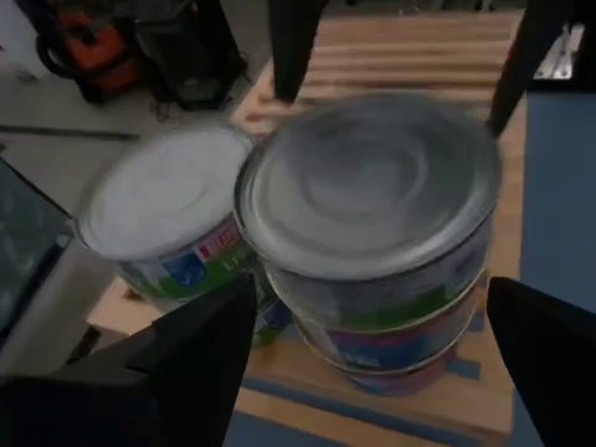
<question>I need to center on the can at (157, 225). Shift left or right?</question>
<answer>left</answer>
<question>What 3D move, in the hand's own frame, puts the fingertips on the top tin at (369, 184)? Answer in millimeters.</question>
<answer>left by 2 / up by 27 / forward by 19</answer>
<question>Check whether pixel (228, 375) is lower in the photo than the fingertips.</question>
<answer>Yes</answer>
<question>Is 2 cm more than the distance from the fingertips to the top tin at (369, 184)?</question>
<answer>No</answer>
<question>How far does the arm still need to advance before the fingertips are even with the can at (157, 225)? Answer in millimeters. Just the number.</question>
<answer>50</answer>
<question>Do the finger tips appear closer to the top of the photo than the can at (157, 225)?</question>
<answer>No</answer>
